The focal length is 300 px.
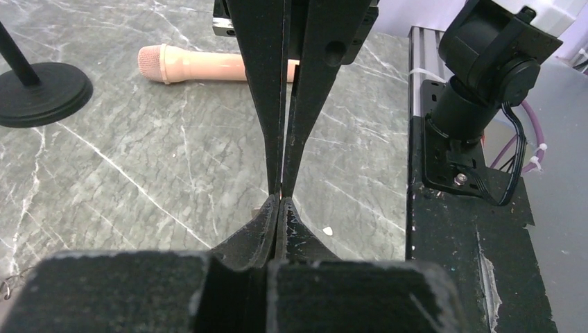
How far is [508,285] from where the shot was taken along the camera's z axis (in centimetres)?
25.4

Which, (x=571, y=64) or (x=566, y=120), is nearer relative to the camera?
(x=566, y=120)

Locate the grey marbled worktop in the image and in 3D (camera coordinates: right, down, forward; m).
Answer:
[139,180], at (-0.155, 0.012, 0.299)

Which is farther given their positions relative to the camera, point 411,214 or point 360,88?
point 360,88

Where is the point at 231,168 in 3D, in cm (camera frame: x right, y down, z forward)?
(-6.5, 0.0, 31.9)

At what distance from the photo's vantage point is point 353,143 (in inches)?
14.01

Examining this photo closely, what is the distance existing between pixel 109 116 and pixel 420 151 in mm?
371

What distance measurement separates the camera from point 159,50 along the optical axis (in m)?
0.365

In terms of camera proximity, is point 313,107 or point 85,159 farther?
point 85,159

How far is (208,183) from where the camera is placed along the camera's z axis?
0.995ft

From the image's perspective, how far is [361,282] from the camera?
1.26 inches

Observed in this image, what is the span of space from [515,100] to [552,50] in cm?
4.9

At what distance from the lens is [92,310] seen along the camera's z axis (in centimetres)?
3.0

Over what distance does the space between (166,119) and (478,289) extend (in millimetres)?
365

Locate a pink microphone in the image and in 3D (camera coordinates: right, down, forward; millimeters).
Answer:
(201, 64), at (-118, -133, 382)

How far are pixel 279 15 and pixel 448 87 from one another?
0.299m

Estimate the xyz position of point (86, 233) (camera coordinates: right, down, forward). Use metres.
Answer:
(-0.181, 0.057, 0.260)

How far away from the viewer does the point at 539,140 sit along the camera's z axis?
14.78 inches

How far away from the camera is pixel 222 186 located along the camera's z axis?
0.303 metres
